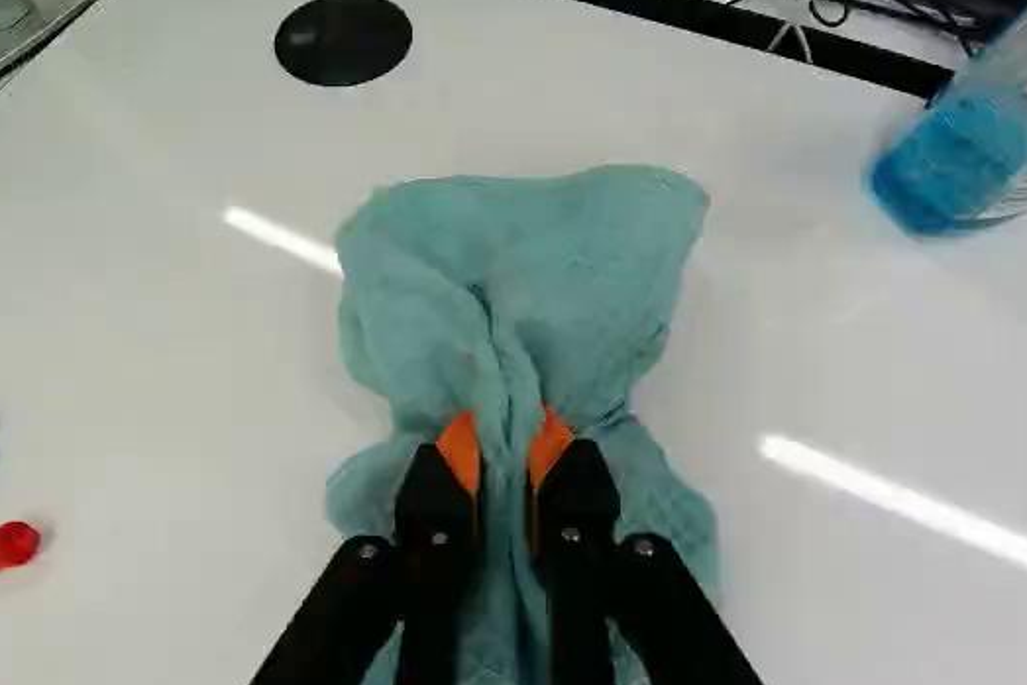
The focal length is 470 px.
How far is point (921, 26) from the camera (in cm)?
30.5
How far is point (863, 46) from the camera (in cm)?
29.9
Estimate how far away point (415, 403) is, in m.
0.159
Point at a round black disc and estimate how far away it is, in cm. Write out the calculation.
Pixel: (342, 38)
Opposite edges: (275, 40), (411, 40)
Apparent size = 411 - 275 = 136 px
Actual size ≈ 9.0 cm
Depth = focal length * actual size / apparent size = 470 * 9.0 / 136 = 31.1 cm
